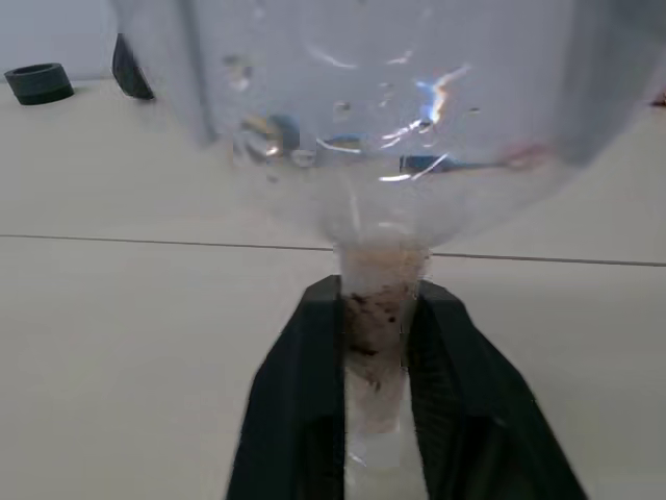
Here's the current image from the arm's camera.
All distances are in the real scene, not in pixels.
The estimated distance from the point at (551, 23) to the point at (372, 234) is 4.8cm.
In the real scene, the point at (541, 146) and the point at (274, 118) are separated by 5.4cm, point to point.
Relative to the camera, the point at (381, 402) sits at a depth of 9.3cm.
In this image, the depth of the point at (551, 23) is roughly 7.1cm.
The distance between the lens and the point at (395, 228) is 7.4cm.
The point at (372, 234) is at a depth of 7.4cm.
Straight-line distance, the point at (395, 228) to the point at (381, 402): 4.3cm.
